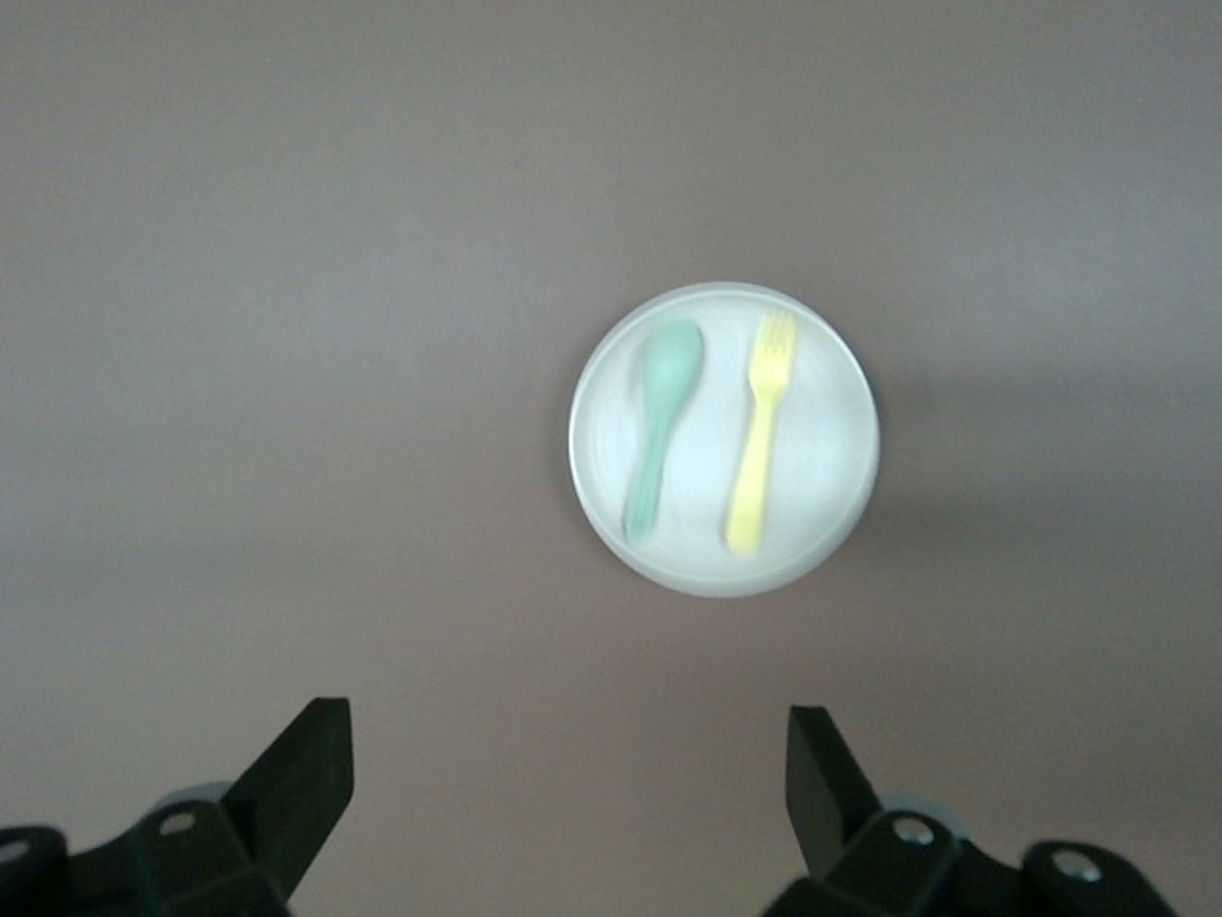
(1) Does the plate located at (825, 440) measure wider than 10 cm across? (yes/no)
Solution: yes
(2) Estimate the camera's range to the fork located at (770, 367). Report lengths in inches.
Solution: Somewhere near 19.2 in.
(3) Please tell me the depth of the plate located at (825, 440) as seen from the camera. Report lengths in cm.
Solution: About 49.6 cm from the camera.
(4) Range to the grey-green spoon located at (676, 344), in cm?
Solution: The camera is 48.6 cm from the grey-green spoon located at (676, 344).
